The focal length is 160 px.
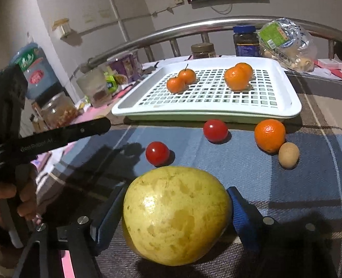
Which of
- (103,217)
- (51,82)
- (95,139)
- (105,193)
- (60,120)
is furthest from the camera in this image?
(51,82)

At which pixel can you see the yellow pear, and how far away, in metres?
(175,213), 0.077 metres

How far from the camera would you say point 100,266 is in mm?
111

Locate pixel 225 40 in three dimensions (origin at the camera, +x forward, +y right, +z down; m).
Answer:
(1.325, 0.545, -1.014)

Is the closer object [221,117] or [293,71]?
[221,117]

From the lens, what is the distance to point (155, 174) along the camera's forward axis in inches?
3.78

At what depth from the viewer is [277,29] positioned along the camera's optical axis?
0.271m

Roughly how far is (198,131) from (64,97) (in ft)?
1.411

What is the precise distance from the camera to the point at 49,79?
799 millimetres

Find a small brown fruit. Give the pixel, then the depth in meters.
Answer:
(288, 154), 0.127 meters

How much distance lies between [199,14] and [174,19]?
27.4cm

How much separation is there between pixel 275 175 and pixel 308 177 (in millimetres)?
40

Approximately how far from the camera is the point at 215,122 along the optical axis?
0.611 feet

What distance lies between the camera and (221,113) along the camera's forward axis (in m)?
0.185

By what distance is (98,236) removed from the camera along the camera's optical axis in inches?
2.50

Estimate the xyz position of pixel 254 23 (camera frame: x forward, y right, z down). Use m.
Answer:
(0.402, 0.297, -0.424)

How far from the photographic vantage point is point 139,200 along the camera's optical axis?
0.085m

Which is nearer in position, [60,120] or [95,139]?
[95,139]

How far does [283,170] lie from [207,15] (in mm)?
1687
